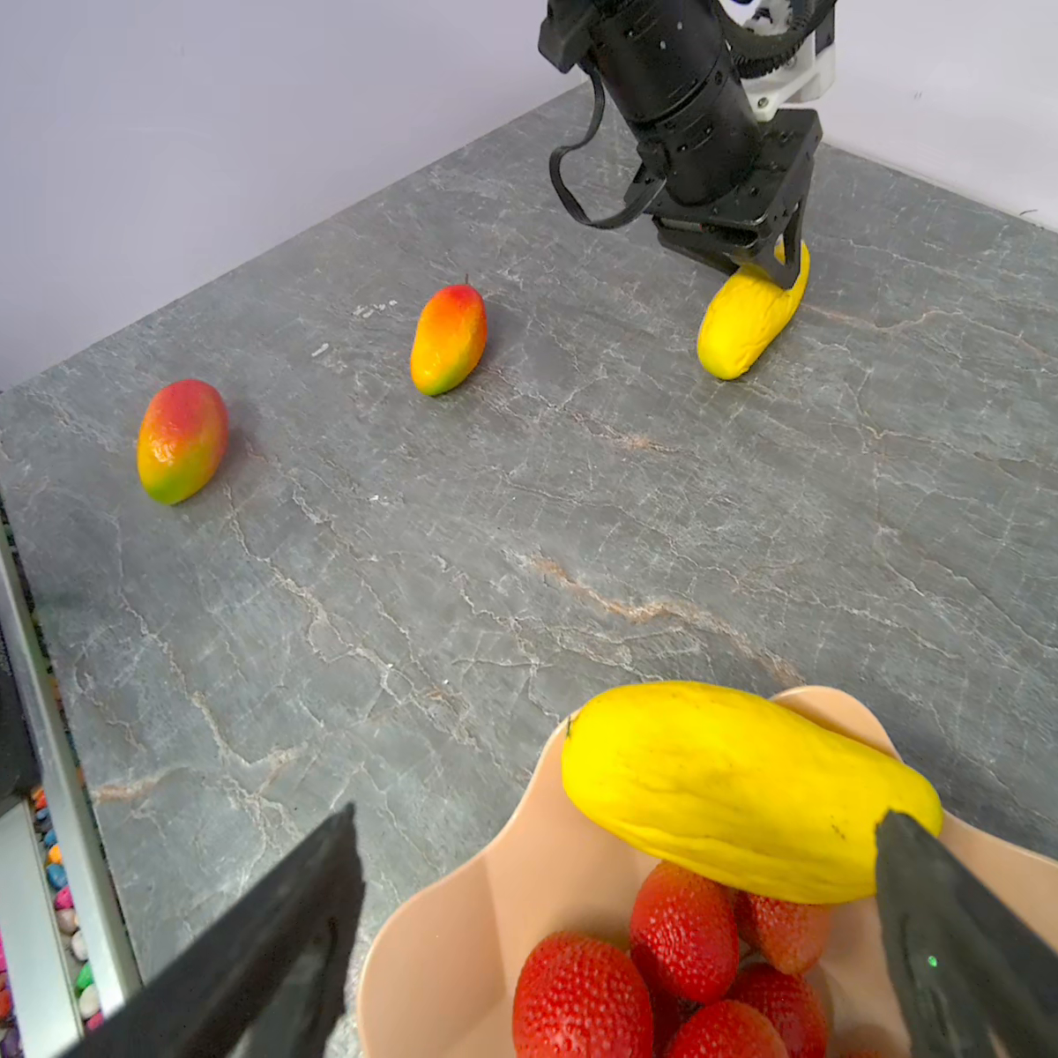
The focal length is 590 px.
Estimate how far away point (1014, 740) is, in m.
0.272
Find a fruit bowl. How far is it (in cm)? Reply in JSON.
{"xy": [556, 875], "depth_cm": 22.9}
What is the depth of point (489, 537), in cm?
36.0
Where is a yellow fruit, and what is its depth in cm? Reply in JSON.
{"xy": [739, 791], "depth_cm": 18.9}
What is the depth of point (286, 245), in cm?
56.1
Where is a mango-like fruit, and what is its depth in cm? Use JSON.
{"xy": [186, 424], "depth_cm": 38.7}
